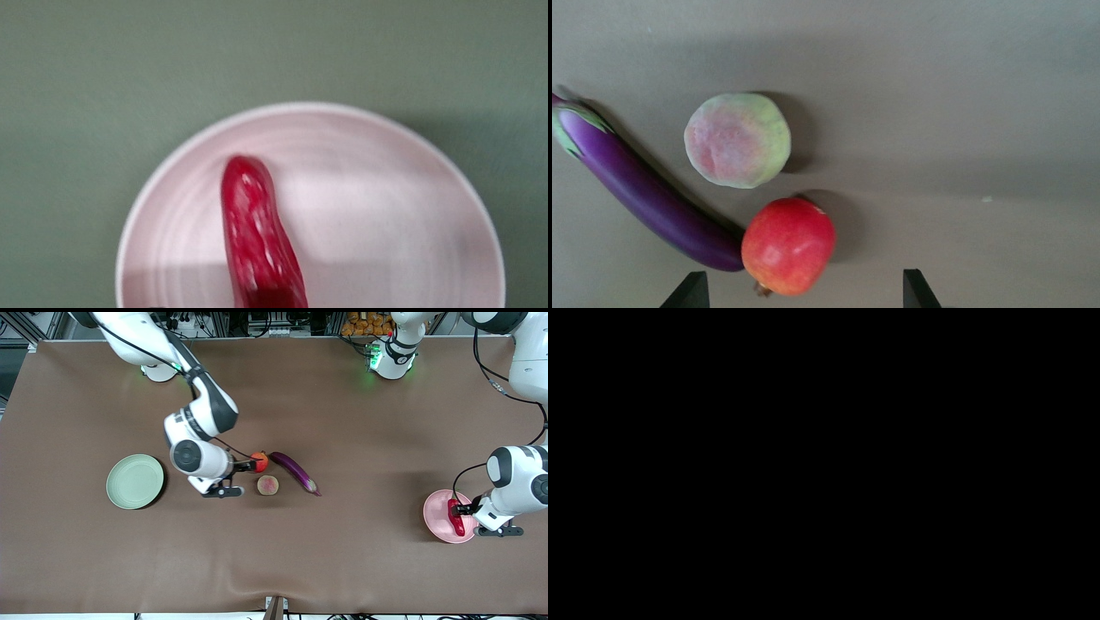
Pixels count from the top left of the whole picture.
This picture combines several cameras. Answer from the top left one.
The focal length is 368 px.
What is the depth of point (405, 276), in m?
0.202
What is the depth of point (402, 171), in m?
0.188
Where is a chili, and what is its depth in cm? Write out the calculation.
Pixel: (262, 291)
Edge pixels: (232, 289), (303, 286)
Apparent size = √((303 − 232)² + (289 − 286)²) = 71 px
Real size ≈ 3.5 cm
Distance = focal length × real size ÷ apparent size = 368 × 3.5 ÷ 71 = 18.1 cm
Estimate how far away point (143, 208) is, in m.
0.193
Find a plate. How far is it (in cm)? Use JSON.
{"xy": [386, 253], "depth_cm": 20.1}
